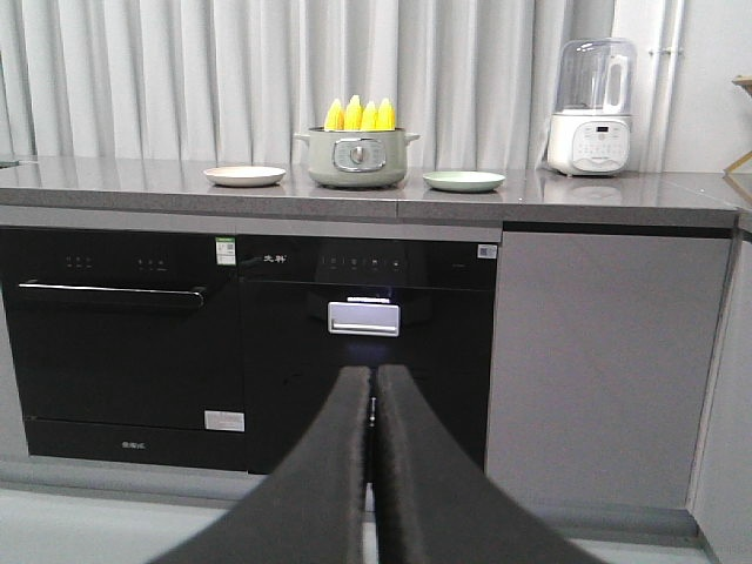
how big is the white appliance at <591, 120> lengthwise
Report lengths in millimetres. ~359 mm
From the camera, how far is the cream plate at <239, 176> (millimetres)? ~1359 mm
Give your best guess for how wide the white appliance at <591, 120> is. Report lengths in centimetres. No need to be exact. ~21 cm
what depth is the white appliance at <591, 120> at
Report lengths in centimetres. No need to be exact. ~156 cm
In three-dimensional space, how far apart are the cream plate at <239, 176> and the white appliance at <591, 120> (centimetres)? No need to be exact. ~93 cm
